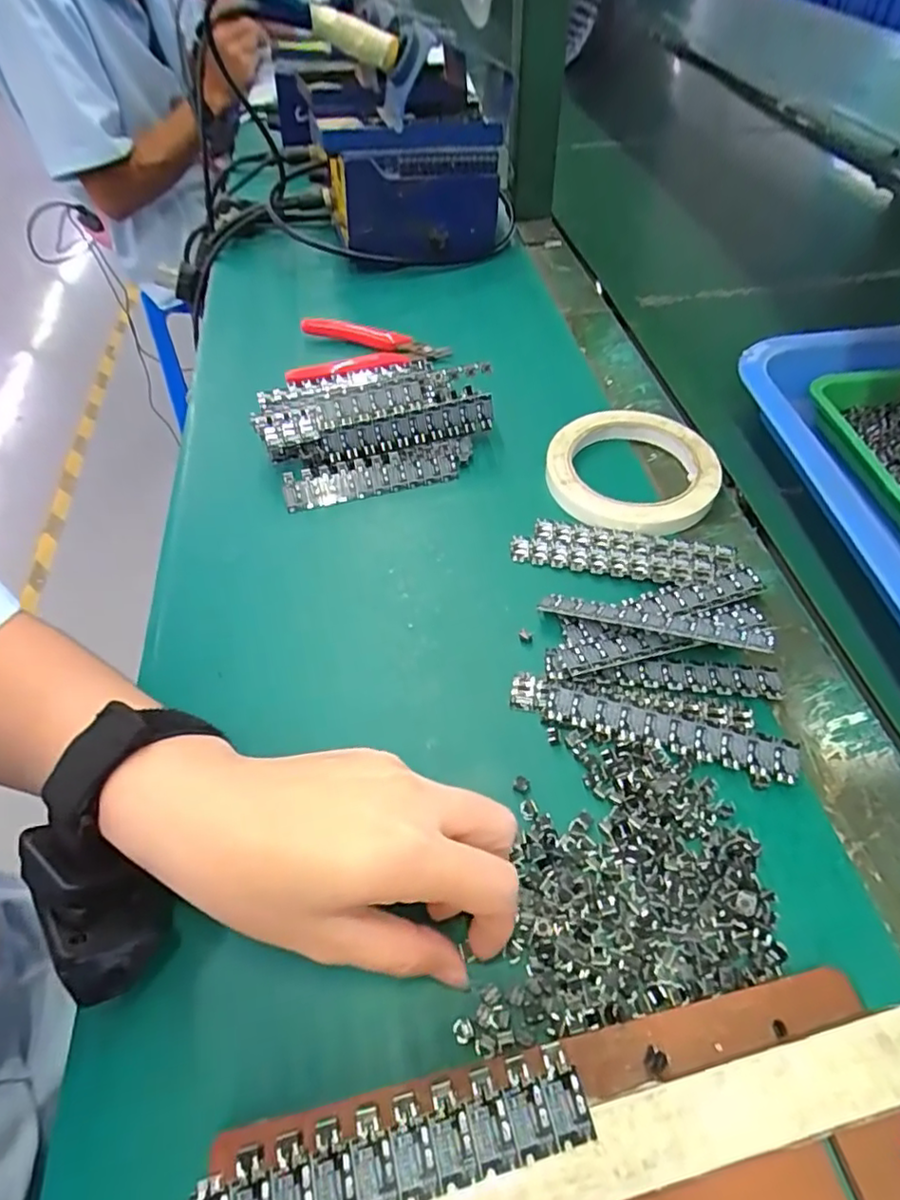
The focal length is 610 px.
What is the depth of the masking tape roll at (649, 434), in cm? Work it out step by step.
Edge pixels: (545, 472), (722, 472)
Real size parallel to the image plane ≈ 11.0 cm
Apparent size = 722 - 545 = 177 px
Distance from the camera = focal length · real size / apparent size = 610 · 11.0 / 177 = 37.9 cm
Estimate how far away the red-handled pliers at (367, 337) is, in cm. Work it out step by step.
Edge pixels: (284, 376), (448, 348)
Real size parallel to the image plane ≈ 13.0 cm
Apparent size = √((448 - 284)² + (376 - 348)²) = 166 px
Distance from the camera = focal length · real size / apparent size = 610 · 13.0 / 166 = 47.8 cm
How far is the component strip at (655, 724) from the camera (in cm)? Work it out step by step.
Edge pixels: (510, 693), (801, 769)
Real size parallel to the image plane ≈ 13.6 cm
Apparent size = √((801 - 510)² + (769 - 693)²) = 301 px
Distance from the camera = focal length · real size / apparent size = 610 · 13.6 / 301 = 27.6 cm
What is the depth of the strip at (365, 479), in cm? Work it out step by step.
Edge pixels: (283, 495), (472, 456)
Real size parallel to the image plane ≈ 12.2 cm
Apparent size = √((472 - 283)² + (495 - 456)²) = 193 px
Distance from the camera = focal length · real size / apparent size = 610 · 12.2 / 193 = 38.6 cm
